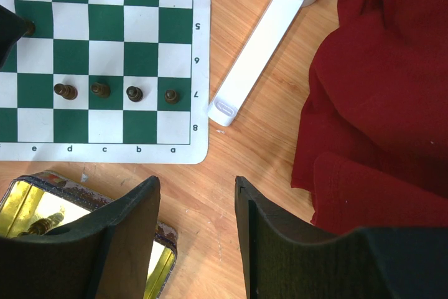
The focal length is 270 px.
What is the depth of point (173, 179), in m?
0.302
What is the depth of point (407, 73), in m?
0.199
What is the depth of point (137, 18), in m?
0.288
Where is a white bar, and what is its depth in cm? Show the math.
Location: (272, 26)
Endpoints: (242, 50), (265, 64)
Apparent size = √((265 - 242)² + (64 - 50)²) = 27 px
Actual size ≈ 2.9 cm
Distance = focal length × actual size / apparent size = 270 × 2.9 / 27 = 29.0 cm
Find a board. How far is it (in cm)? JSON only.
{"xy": [122, 43], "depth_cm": 28.8}
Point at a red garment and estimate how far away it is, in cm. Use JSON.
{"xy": [384, 160], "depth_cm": 24.1}
